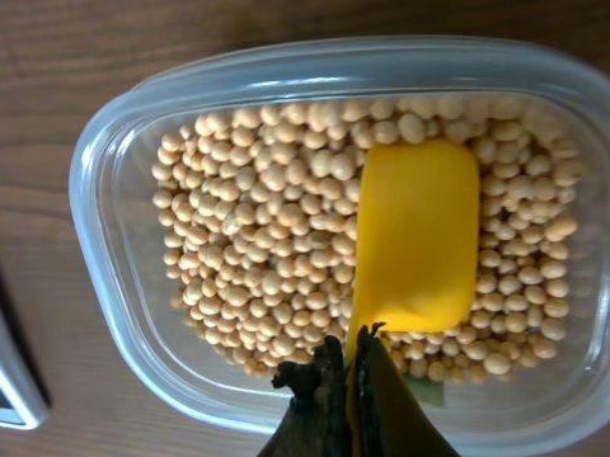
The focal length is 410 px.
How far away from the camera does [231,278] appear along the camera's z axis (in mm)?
144

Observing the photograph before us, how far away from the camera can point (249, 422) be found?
0.144 m

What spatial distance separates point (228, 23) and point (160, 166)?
6.9cm

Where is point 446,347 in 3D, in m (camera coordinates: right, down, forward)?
(0.048, 0.040, 0.135)

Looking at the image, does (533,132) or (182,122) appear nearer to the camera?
(533,132)

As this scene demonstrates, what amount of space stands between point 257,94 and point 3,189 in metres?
0.196

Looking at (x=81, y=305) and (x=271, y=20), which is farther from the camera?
(x=81, y=305)

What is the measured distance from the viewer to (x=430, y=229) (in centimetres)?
11.1

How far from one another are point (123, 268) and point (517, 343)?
132 millimetres

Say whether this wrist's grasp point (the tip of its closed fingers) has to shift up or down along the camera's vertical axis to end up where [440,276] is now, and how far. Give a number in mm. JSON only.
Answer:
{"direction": "up", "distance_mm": 21}

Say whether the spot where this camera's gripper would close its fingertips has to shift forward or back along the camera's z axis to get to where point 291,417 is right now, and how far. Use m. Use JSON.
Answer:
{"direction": "back", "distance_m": 0.027}

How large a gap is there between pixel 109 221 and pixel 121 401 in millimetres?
192

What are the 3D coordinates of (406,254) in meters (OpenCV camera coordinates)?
(0.028, 0.007, 0.112)

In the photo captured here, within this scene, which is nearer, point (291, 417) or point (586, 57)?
point (291, 417)

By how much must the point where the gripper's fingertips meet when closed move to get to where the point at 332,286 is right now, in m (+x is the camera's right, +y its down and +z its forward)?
(0.002, -0.015, 0.043)

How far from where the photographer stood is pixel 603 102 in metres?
0.083

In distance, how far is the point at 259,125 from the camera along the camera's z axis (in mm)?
126

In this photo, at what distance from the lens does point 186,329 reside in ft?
0.516

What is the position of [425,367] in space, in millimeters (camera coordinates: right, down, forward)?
(41, 48, 138)

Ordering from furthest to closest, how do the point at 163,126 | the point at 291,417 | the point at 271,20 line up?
the point at 271,20 > the point at 163,126 > the point at 291,417

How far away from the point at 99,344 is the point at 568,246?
25.9 centimetres

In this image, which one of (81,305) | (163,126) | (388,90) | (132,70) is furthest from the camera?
(81,305)

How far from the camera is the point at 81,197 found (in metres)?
0.127

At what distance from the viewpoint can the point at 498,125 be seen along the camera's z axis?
0.349 feet

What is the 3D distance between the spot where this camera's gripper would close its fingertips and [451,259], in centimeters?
4.6

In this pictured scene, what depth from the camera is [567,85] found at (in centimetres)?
8.5

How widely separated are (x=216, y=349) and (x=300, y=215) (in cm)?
6.4
